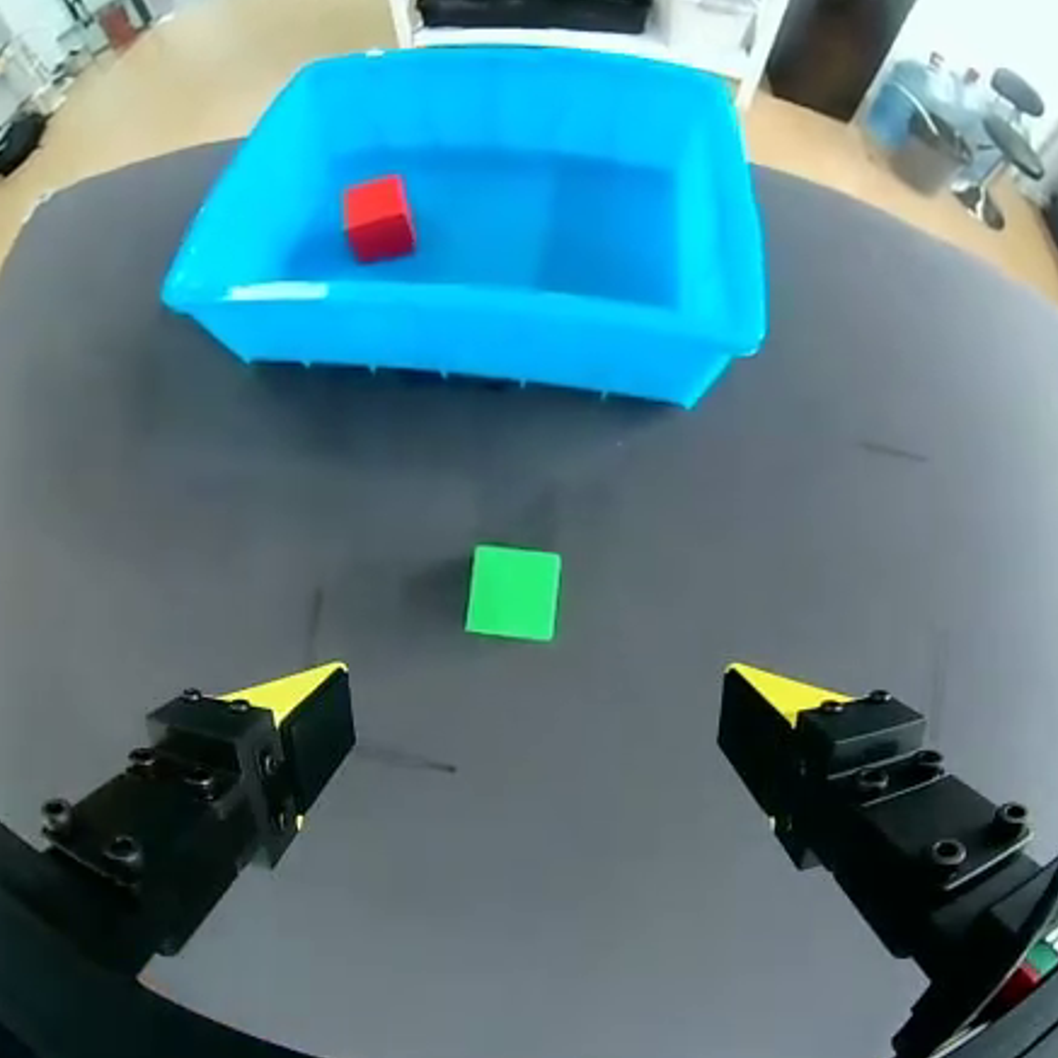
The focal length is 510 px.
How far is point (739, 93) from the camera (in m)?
1.18
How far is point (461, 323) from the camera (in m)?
0.17
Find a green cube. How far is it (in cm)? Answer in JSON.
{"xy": [512, 589], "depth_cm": 17.2}
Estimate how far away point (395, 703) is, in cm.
18.8
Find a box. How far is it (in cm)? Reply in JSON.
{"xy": [458, 332], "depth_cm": 17.5}
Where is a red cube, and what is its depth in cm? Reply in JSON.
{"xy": [378, 214], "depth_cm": 20.0}
